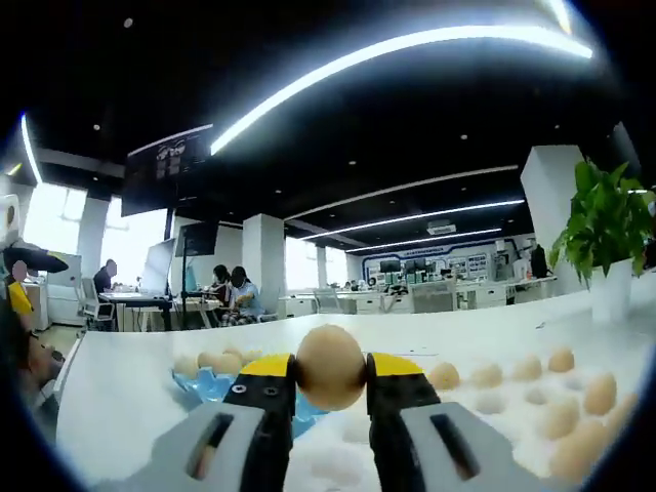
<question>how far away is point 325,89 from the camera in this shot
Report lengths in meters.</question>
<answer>1.755 m</answer>
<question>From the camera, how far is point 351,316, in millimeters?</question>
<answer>1046 mm</answer>
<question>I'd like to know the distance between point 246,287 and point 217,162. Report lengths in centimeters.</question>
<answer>193.9 cm</answer>
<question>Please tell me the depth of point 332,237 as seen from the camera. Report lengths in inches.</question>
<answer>224.2 in</answer>
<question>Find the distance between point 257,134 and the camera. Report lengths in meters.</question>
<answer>2.330 m</answer>
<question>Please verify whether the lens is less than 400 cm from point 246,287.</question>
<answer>yes</answer>
